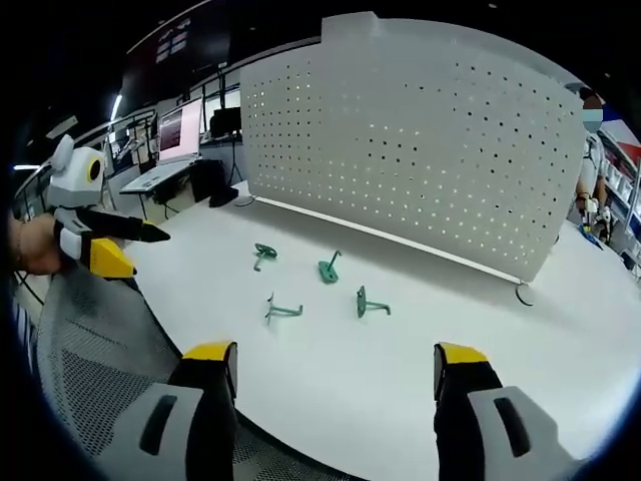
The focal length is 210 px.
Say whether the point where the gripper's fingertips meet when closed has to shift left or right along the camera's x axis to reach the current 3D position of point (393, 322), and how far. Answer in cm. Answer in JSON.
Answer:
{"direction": "right", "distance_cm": 6.5}

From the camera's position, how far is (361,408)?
0.161 m

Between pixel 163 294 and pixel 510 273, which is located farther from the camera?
pixel 510 273

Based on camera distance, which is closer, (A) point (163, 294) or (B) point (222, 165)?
(A) point (163, 294)

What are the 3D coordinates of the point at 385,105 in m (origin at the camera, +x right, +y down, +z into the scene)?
(0.083, -0.223, 0.276)

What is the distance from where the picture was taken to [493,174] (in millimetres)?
242

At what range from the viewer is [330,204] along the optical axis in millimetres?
436

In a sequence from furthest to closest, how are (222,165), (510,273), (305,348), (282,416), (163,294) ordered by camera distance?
(222,165)
(510,273)
(163,294)
(305,348)
(282,416)

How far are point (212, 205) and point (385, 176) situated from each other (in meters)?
0.469

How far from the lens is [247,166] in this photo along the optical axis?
0.508 meters

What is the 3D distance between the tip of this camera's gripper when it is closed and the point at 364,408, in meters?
0.111

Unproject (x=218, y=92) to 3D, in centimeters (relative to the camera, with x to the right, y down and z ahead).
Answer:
(-280.3, -376.0, 359.9)

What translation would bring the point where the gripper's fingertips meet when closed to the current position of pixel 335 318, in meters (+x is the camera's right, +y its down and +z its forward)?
(-0.009, 0.035, 0.128)

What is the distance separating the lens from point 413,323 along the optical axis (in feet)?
0.810

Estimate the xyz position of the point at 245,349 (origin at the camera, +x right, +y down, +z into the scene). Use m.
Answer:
(-0.102, 0.120, 0.211)

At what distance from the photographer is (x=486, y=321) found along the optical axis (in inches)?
9.27

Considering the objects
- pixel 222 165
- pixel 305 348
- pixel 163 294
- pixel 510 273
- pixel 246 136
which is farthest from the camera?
pixel 222 165

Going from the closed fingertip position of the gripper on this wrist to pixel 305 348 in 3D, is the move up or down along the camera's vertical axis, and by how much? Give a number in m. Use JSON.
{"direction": "down", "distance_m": 0.061}

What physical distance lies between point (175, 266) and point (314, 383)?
1.083ft

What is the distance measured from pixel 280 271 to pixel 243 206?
0.285 meters

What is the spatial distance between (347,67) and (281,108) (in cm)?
16.7

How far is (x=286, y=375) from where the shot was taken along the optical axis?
0.625ft

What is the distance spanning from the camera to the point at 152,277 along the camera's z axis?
0.956ft

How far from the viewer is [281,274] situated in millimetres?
320

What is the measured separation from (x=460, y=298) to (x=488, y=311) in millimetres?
54

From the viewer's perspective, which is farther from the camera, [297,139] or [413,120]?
[297,139]

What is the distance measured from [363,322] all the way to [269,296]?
0.132 meters
